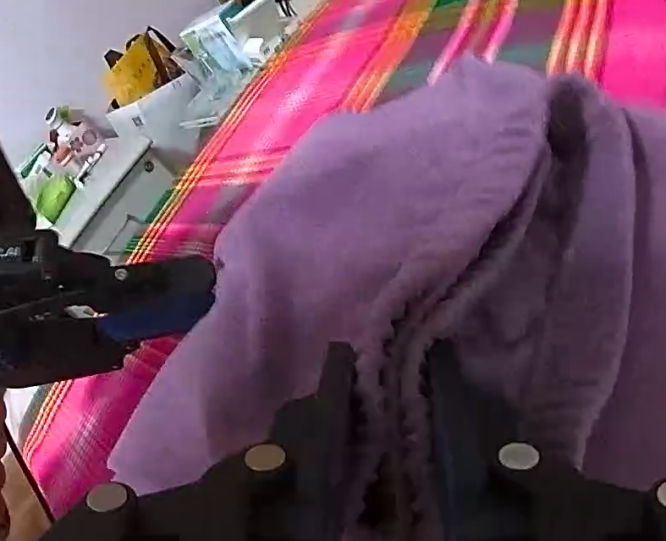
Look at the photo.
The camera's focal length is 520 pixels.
The 3D distance between pixel <538, 462> and pixel <488, 66> comes to 7.2 inches.
The z-distance from the camera to pixel <215, 29> is 33.5 inches.
From the viewpoint of this photo, pixel <228, 5> is 33.1 inches away.
The distance from the camera to pixel <70, 41> is 50.4 inches.
The range from the camera to pixel <339, 64> is 14.5 inches.
The Euclidean distance from pixel <228, 5> to pixel <70, 41> measures 29.8 inches.
